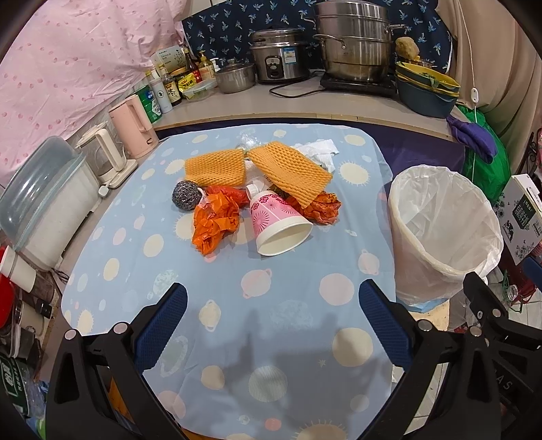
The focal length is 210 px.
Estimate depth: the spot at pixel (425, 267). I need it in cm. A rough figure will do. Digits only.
23

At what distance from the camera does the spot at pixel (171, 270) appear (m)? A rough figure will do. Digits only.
0.31

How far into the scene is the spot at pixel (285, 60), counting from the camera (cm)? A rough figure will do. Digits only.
66

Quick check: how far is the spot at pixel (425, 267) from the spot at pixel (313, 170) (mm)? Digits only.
224

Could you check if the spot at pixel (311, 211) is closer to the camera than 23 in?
Yes.

